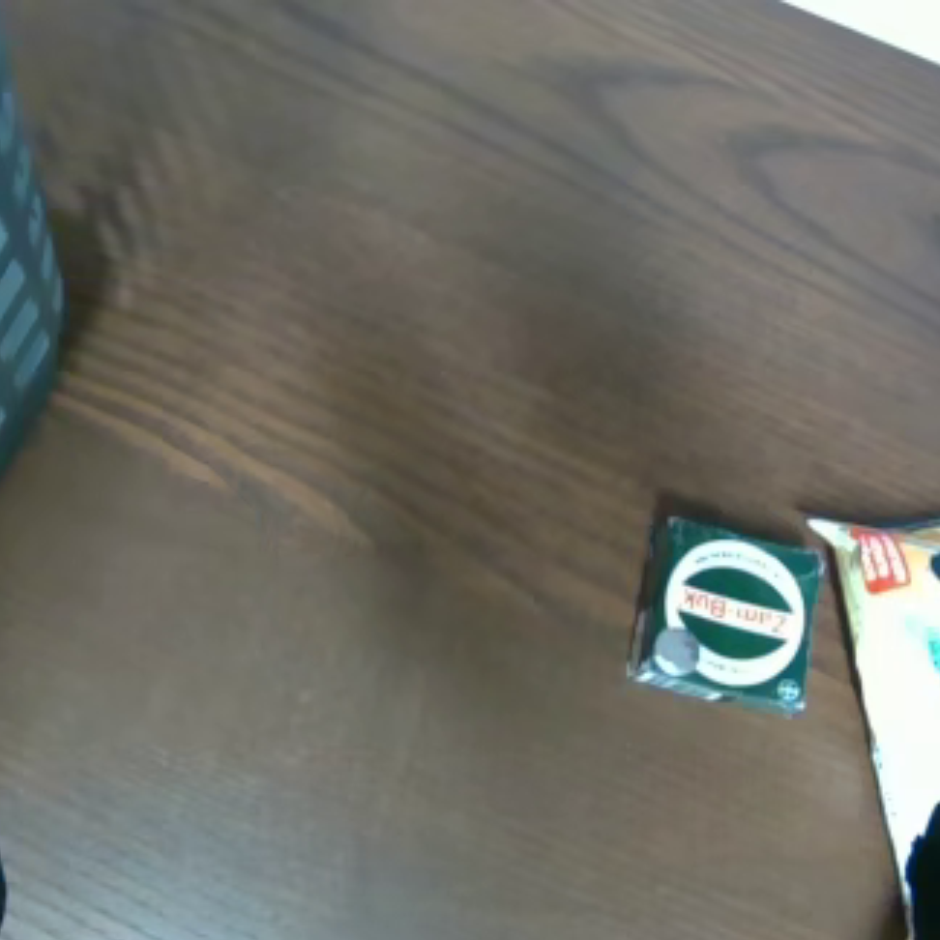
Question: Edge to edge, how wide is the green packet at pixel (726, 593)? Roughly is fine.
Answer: 6 cm

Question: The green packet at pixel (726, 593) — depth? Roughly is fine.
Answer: 36 cm

